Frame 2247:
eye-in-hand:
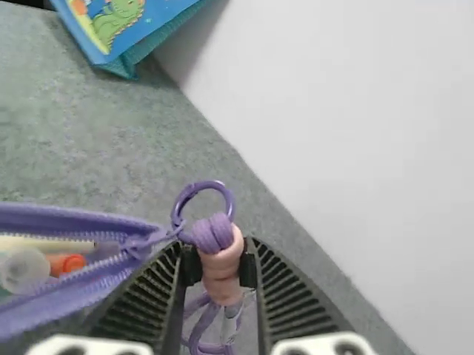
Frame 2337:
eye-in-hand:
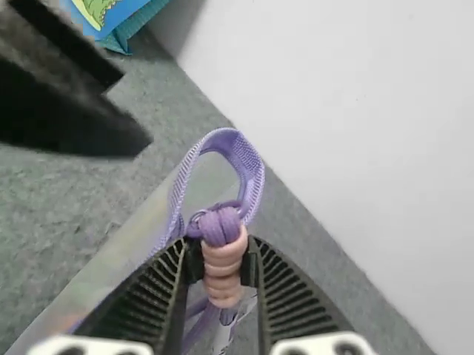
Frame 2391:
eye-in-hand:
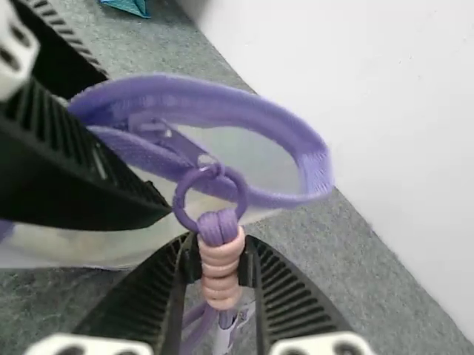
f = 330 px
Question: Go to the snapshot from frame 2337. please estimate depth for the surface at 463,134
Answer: Close to 396mm.

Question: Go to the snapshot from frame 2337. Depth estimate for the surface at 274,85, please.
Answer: It's 532mm away.

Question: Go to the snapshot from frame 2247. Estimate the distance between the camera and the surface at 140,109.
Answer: Maybe 514mm.

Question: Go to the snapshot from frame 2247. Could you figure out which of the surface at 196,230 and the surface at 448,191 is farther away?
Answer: The surface at 448,191 is deeper.

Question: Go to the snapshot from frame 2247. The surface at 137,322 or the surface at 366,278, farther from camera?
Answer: The surface at 366,278 is the farther one.

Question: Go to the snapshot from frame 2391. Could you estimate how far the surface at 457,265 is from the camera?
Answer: Maybe 441mm.

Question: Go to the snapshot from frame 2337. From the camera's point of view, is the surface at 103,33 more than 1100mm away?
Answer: no

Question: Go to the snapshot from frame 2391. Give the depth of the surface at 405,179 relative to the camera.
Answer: Roughly 449mm.

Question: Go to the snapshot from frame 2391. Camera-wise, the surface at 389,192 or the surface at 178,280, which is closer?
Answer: The surface at 178,280 is nearer.

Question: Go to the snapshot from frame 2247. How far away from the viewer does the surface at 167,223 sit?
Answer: It's 384mm away.

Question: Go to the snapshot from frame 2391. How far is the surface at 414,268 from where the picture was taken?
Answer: Estimated at 473mm.

